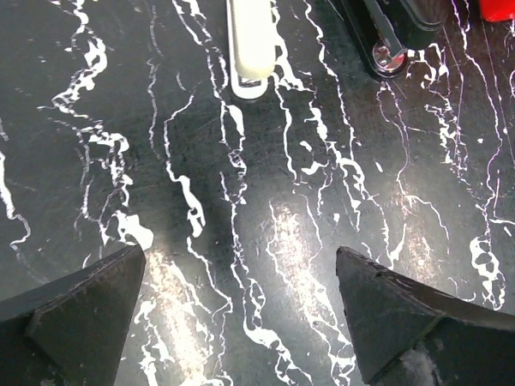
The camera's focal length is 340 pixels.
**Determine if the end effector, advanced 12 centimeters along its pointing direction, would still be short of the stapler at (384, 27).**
Yep.

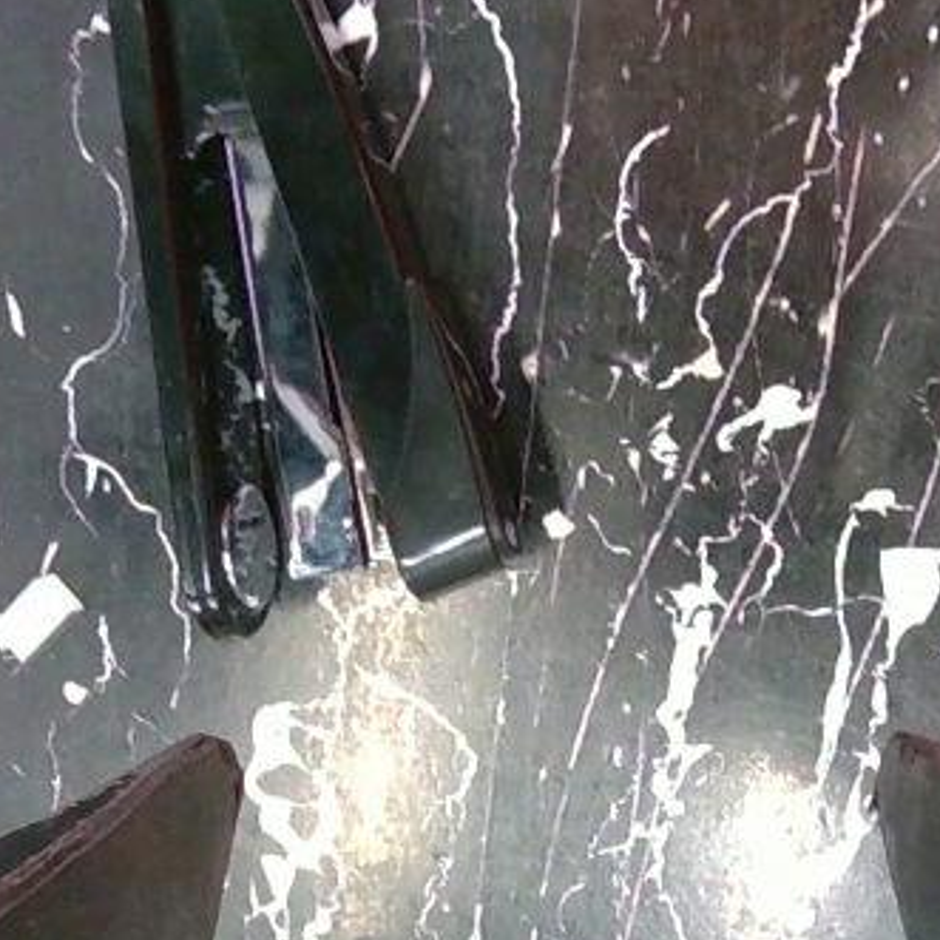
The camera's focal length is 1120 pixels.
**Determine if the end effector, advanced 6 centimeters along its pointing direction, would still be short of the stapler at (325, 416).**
Yep.

